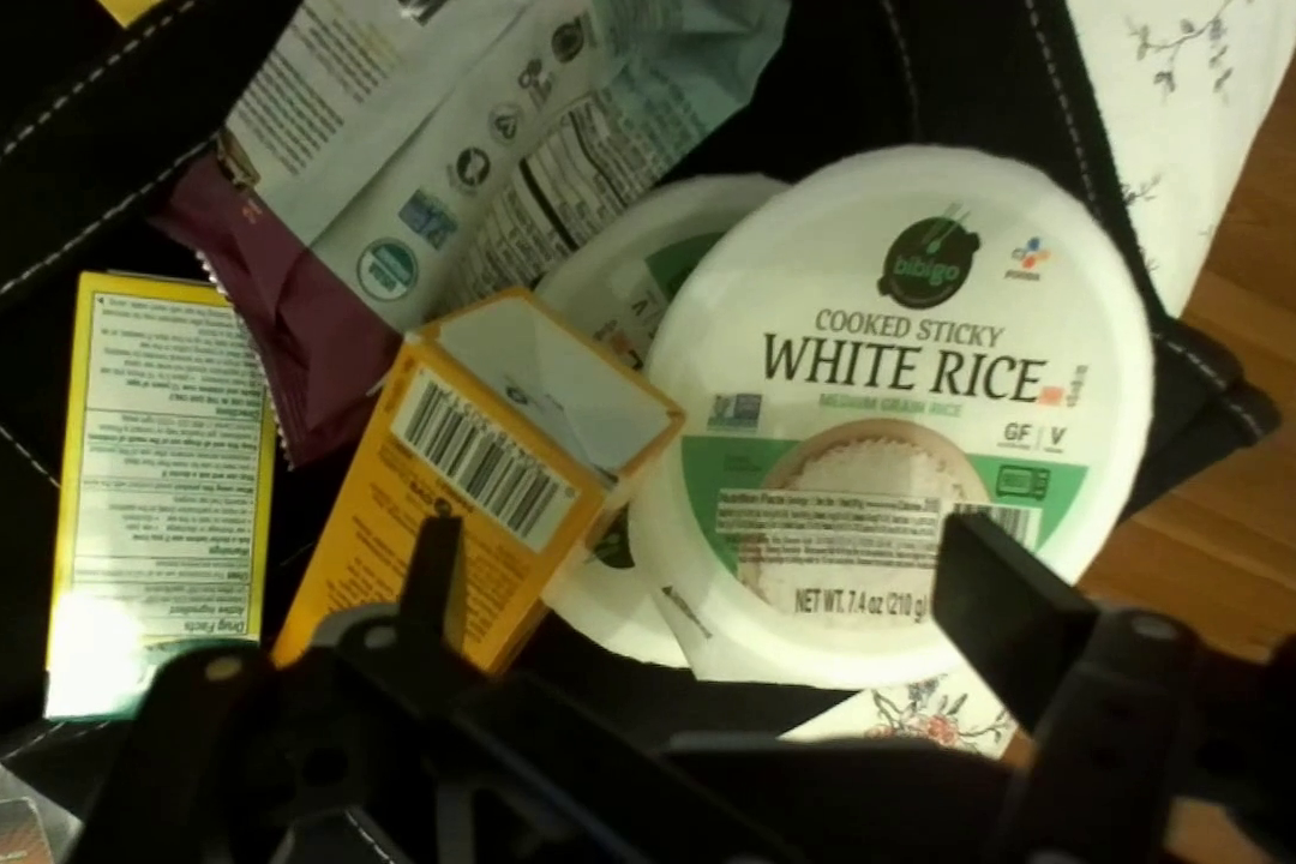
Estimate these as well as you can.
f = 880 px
> I'd like the distance from the camera to the green-banded lid. (in mm) Reply in plain English.
The green-banded lid sits 214 mm from the camera.
> How long would the printed white panel be if I held it up to a ruler? (in mm) Reply in plain English.
Physically, the printed white panel is about 80 mm in length.
> how far the printed white panel seen at (165, 481) from the green-banded lid seen at (894, 359)
(in mm) Reply in plain English.
Measured point to point, the printed white panel and the green-banded lid are 178 mm apart.
> How far is the printed white panel from me, looking through this camera? (in mm) Reply in plain English.
Measured from the camera, the printed white panel is 210 mm away.
